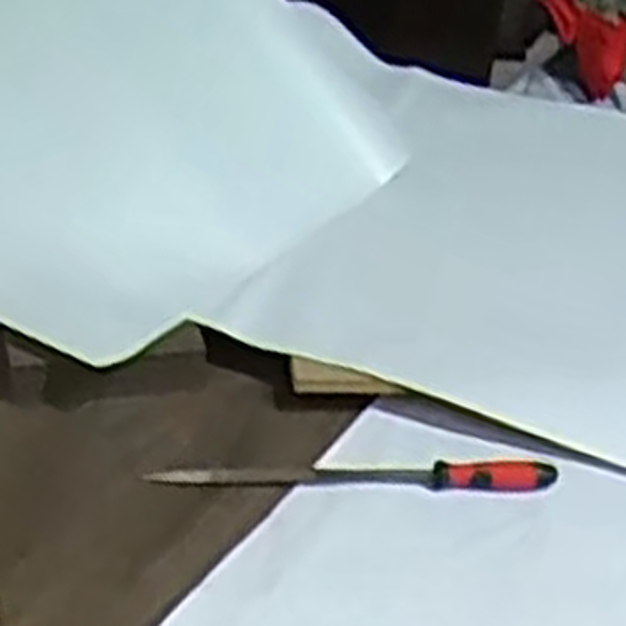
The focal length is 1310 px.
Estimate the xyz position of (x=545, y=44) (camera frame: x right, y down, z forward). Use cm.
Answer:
(27.6, -31.4, 159.3)

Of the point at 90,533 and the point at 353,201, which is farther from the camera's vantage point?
the point at 353,201

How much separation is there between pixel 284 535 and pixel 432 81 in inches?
18.47

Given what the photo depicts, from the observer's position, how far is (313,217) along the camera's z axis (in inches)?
31.53

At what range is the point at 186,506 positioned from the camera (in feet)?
1.983

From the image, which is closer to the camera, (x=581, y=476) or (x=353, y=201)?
(x=581, y=476)

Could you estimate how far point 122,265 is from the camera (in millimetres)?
749

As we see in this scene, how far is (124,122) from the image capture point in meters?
0.761

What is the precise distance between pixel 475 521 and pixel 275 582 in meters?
0.105

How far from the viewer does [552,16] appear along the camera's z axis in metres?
1.637

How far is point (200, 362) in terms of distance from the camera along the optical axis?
0.672 meters

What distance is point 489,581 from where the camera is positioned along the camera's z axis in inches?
22.29

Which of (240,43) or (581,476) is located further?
(240,43)

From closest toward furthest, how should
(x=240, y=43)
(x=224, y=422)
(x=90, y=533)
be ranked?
1. (x=90, y=533)
2. (x=224, y=422)
3. (x=240, y=43)

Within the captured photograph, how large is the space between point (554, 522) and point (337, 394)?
5.07 inches

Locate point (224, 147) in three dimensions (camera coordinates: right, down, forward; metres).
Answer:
(-0.052, -0.096, 0.793)

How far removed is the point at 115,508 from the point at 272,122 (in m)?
0.301

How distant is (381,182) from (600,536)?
308 millimetres

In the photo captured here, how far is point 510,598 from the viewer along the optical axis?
56.0cm

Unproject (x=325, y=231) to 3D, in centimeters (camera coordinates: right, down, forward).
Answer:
(0.8, -4.8, 80.3)

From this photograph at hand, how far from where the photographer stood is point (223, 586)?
0.552 metres

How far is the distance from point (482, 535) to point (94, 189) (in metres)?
0.303

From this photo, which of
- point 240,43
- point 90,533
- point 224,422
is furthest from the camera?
point 240,43
